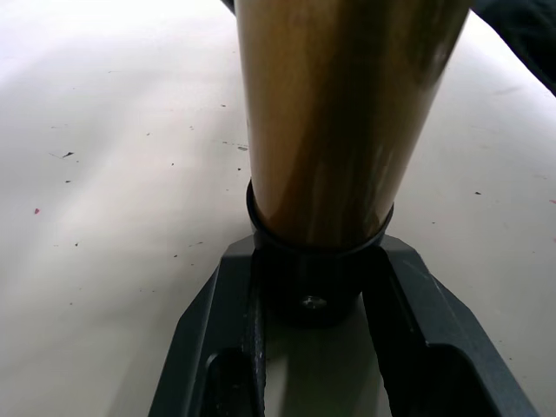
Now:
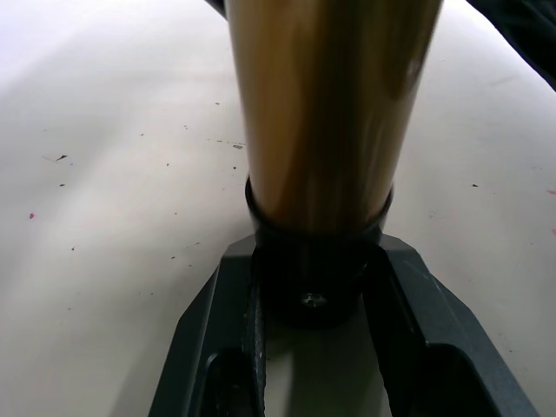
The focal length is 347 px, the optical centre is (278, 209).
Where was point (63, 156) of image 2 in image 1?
[70, 153]
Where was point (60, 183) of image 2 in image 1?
[65, 180]
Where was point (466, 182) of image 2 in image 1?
[469, 190]
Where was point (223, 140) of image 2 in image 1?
[228, 141]
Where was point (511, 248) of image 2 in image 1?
[512, 257]
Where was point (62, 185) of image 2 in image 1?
[67, 181]
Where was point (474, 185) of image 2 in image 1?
[477, 193]
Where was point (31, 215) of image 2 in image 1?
[36, 210]
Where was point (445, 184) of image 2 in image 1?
[448, 191]
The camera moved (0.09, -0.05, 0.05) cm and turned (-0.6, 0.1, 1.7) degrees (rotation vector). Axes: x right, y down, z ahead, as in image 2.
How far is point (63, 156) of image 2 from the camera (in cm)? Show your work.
Same point in image 1: (70, 153)
Lens distortion: small
Without the rotation = (70, 153) rotated by (0.6, -0.1, -1.7) degrees = (67, 155)
Parallax in x = 67 − 63 = 4 px, too small to triangulate
Depth ≈ 14.3 cm
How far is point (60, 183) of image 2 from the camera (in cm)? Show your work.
Same point in image 1: (65, 180)
Lens distortion: small
Without the rotation = (65, 180) rotated by (0.6, -0.1, -1.7) degrees = (63, 183)
Parallax in x = 63 − 60 = 3 px, too small to triangulate
Depth ≈ 13.1 cm
